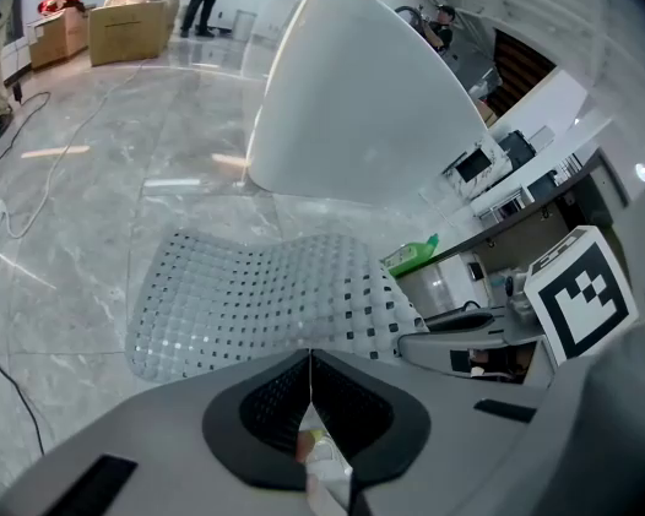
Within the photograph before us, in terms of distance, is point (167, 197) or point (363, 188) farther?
point (363, 188)

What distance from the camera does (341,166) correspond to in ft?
1.842

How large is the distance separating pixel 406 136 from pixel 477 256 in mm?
620

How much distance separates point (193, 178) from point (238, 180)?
14.3 cm

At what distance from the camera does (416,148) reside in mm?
557

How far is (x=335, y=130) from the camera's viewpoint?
1.413 feet

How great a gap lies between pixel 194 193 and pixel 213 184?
68 mm

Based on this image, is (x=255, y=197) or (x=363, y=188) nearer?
(x=255, y=197)

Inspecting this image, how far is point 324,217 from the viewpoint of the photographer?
2.153 ft

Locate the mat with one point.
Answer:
(260, 297)

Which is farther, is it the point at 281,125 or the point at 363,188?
the point at 363,188

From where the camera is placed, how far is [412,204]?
3.645 ft

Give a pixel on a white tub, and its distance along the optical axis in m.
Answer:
(346, 102), 0.359 m

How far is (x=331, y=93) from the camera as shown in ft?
1.091

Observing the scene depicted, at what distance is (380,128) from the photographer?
1.478 feet

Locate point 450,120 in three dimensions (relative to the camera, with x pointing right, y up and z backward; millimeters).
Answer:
(417, 437, -455)

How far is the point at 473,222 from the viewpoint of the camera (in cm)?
200.4

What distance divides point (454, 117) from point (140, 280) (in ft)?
3.181

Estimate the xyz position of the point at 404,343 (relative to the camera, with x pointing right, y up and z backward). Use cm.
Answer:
(7.9, -8.2, -16.3)
